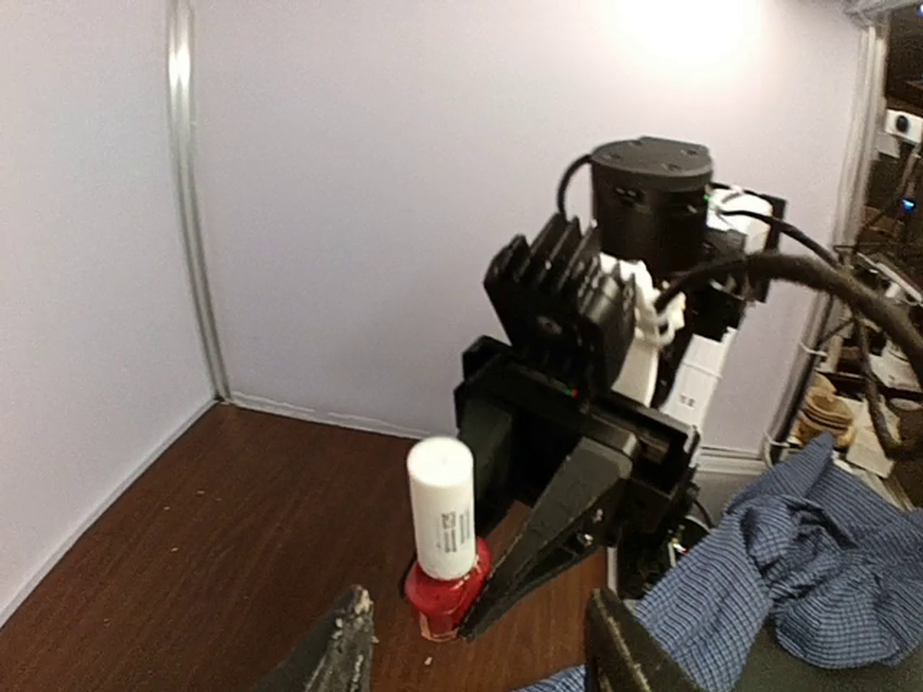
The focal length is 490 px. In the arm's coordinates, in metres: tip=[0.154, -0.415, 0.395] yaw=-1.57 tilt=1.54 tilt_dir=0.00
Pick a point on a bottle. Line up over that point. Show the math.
Bottle: pixel (444, 541)
Spot straight below the gripper: below the picture
Offset right in the picture ≈ -0.009 m
Offset up in the picture ≈ 0.027 m
Picture right, in the arm's axes = (cos(yaw), sin(yaw)) = (cos(-1.57), sin(-1.57)) = (0.001, -1.000)
Picture up, in the arm's axes = (-sin(yaw), cos(yaw)) = (1.000, 0.001)
Move = offset right * picture right + offset up * picture up = -0.009 * (0.001, -1.000) + 0.027 * (1.000, 0.001) = (0.027, 0.009) m
Goal = tip + move = (0.154, -0.415) + (0.027, 0.009) = (0.181, -0.406) m
Length of the move = sqrt(0.027^2 + 0.009^2) = 0.028 m
Lined up before the move (within 0.02 m)? 0.028 >= 0.02, so no
